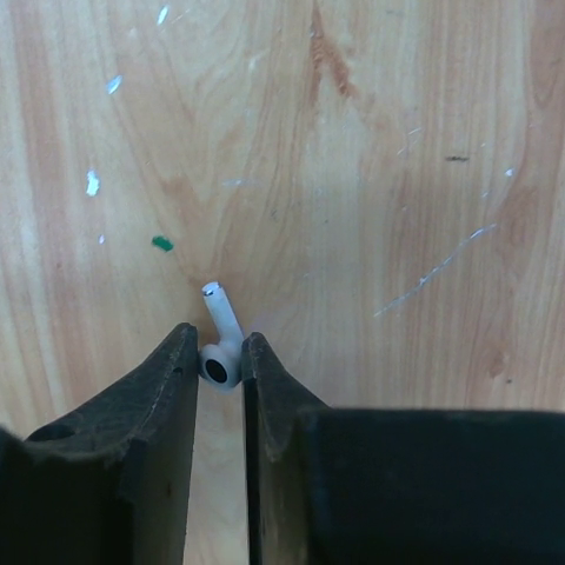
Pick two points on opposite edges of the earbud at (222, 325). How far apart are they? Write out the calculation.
Physical size ≈ 2.9 cm
Endpoints: (220, 388), (224, 291)
Size in pixels = √((224 − 220)² + (388 − 291)²) = 97 px
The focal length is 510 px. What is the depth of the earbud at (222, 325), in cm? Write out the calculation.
Distance = focal length × physical size / size in pixels = 510 × 2.9 / 97 = 15.2 cm
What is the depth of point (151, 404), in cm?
9.1
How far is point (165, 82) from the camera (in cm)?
13.1
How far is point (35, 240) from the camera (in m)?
0.141
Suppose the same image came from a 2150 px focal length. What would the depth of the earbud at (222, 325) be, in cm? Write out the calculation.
Distance = focal length × physical size / size in pixels = 2150 × 2.9 / 97 = 64.3 cm
